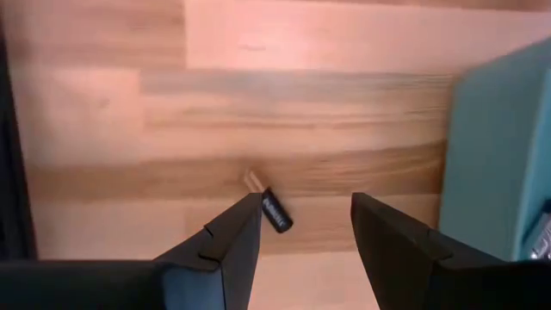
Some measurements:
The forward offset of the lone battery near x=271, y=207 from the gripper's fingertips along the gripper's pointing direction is 6.5 centimeters.
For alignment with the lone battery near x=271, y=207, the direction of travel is left.
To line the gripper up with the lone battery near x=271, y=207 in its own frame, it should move 1.4 centimeters to the left and 3.8 centimeters down.
